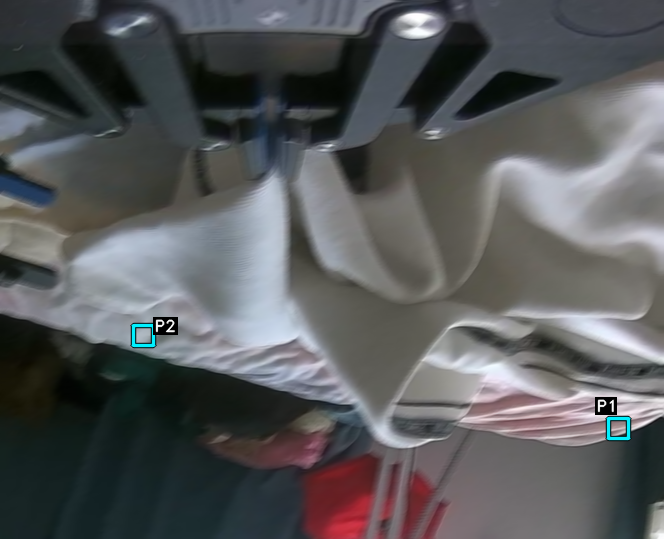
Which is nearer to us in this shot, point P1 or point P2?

Point P1

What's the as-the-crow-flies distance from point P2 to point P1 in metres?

~0.70 metres

